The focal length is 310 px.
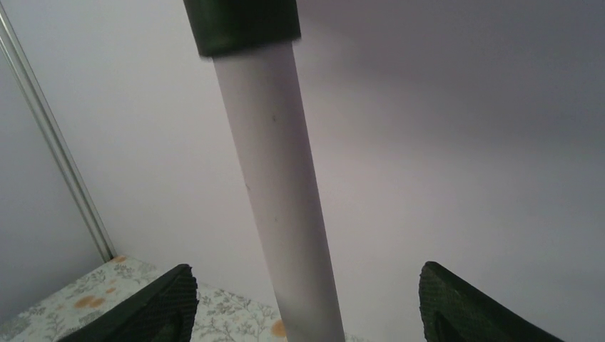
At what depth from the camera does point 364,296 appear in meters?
0.440

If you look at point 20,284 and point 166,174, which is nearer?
point 166,174

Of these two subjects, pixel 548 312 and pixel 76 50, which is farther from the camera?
pixel 76 50

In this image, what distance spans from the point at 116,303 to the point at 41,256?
27.9 cm

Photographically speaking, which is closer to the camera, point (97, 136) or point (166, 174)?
point (166, 174)

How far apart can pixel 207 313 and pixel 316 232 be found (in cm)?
59.8

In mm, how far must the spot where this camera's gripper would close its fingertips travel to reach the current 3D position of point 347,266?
358

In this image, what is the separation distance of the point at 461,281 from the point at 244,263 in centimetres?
53.1

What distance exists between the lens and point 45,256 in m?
0.774

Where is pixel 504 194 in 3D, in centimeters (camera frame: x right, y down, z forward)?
(19.3, 2.0, 29.2)

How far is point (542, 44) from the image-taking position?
0.781 feet

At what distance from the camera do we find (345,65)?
0.326m

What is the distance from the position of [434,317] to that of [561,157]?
259mm

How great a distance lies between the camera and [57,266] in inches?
31.33

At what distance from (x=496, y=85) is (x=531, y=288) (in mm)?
212

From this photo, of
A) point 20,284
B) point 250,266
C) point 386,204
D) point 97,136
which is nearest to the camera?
point 386,204

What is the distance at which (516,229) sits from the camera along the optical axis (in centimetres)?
29.9

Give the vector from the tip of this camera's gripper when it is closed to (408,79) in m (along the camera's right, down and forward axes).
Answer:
(0.101, -0.126, 0.204)

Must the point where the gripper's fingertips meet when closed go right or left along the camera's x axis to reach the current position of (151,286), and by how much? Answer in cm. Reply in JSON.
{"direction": "left", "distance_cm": 4.0}

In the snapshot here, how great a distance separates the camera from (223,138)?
1.529ft

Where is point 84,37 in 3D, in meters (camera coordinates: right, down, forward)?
(-0.407, -0.253, 0.562)

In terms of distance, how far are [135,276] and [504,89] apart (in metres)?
0.839

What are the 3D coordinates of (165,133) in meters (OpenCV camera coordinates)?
(-0.247, -0.072, 0.544)

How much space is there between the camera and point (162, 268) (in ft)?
2.505

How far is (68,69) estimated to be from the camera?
637 mm

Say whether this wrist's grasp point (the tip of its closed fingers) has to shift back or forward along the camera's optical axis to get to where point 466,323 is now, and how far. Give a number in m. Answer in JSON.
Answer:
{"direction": "back", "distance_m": 0.027}

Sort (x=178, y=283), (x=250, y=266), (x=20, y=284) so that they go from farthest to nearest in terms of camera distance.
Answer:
(x=20, y=284), (x=250, y=266), (x=178, y=283)
